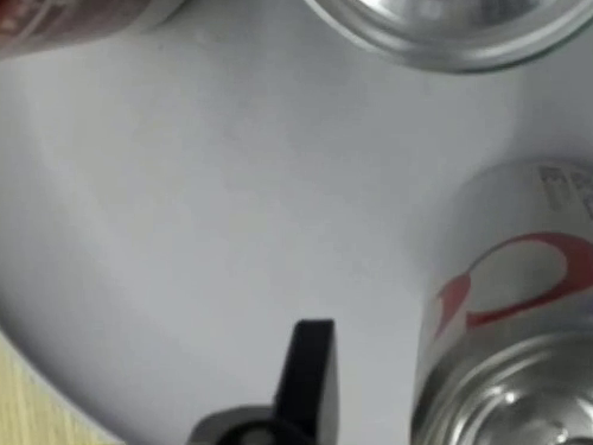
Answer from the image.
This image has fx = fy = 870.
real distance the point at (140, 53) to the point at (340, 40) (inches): 2.1
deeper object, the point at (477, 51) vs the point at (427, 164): point at (427, 164)
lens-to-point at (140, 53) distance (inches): 9.3
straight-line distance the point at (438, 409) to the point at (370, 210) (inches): 4.1
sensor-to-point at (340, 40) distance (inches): 8.8
